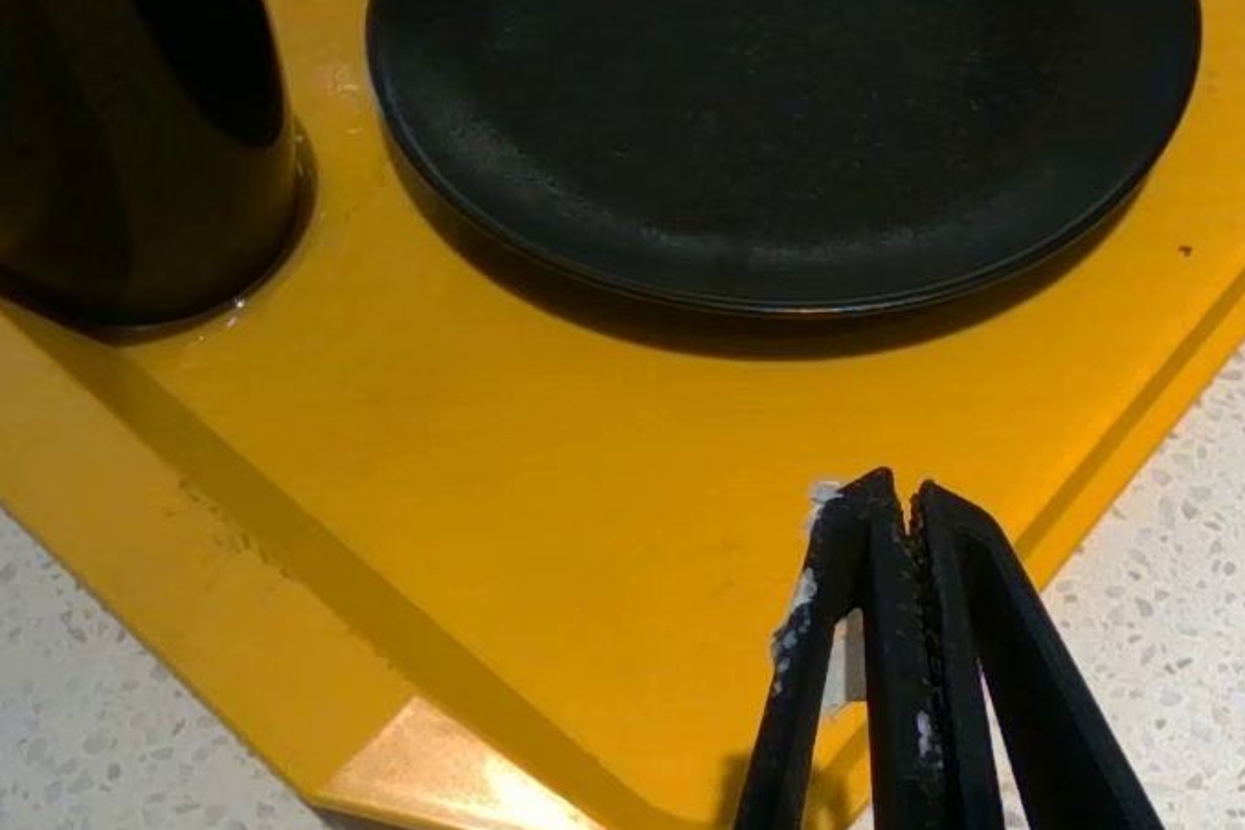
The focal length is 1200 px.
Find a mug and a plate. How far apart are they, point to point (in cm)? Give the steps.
Mug: pixel (22, 96), depth ≈ 20.7 cm
Plate: pixel (783, 76), depth ≈ 29.9 cm
Gap in the image plane ≈ 13.7 cm
Depth gap = 29.9 − 20.7 = 9.2 cm
Distance = √(gap in the image plane² + depth gap²) = √(13.7² + 9.2²) = 16.5 cm
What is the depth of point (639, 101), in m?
0.293
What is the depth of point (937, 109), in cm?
29.4
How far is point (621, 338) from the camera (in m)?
0.273
